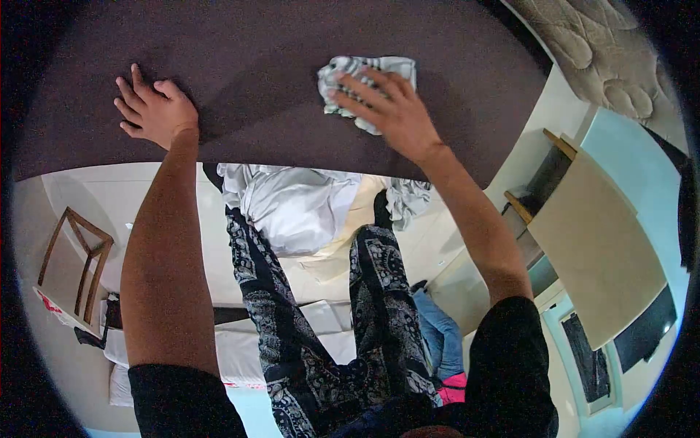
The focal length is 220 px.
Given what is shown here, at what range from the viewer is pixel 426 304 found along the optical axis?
1530 mm

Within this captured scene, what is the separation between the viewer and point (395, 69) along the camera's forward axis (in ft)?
0.873

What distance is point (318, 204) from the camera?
0.586 meters

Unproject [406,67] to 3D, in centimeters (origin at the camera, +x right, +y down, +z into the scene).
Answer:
(7.3, -21.2, 26.1)

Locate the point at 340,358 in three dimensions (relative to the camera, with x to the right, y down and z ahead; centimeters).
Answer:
(-10.1, 96.9, 131.5)

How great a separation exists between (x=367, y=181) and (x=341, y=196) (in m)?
0.101

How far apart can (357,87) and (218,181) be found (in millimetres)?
516

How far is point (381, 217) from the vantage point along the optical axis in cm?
90.7

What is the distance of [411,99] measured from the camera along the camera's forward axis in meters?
0.273

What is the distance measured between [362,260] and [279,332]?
0.421 metres

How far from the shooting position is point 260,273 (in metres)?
0.556

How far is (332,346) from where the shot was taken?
4.324 ft

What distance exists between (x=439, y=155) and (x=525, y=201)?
1156mm

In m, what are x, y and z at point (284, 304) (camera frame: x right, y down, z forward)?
(-0.180, 0.226, 0.525)

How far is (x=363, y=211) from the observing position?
2.557ft

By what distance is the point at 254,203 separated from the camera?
0.572m
